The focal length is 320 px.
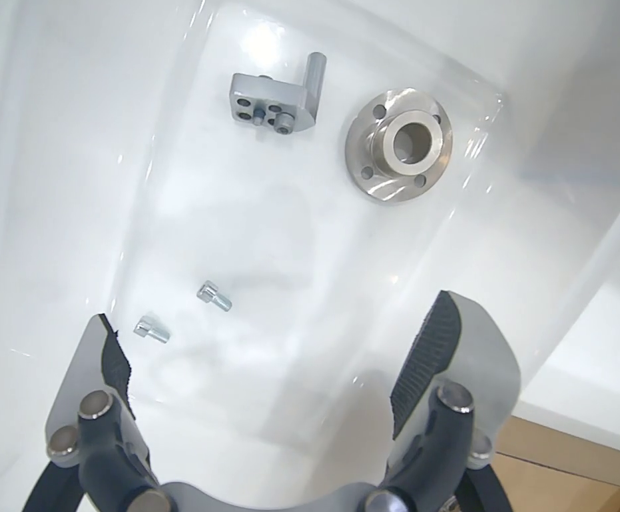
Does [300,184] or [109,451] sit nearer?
[109,451]

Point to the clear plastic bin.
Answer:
(599, 231)

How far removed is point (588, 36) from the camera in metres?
0.179

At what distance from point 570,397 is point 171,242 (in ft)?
1.038

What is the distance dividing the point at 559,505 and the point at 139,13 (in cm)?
48.9

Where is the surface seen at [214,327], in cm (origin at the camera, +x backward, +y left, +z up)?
(-20.6, 6.5, -5.0)

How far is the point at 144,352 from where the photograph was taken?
0.675 ft

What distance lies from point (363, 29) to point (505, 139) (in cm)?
10.1

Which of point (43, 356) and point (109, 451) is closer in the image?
point (109, 451)

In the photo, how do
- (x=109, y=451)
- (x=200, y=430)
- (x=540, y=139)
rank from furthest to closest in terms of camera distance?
(x=200, y=430), (x=540, y=139), (x=109, y=451)

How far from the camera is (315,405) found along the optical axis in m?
0.227

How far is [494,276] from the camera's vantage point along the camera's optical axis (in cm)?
21.4

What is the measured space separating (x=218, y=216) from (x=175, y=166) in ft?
0.121

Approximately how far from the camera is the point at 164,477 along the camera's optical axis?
0.762 ft

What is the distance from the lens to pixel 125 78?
16.6 cm

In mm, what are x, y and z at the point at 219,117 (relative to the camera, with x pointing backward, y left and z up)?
(-176, 50, 75)

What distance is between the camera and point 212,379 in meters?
0.215

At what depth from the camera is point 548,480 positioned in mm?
263
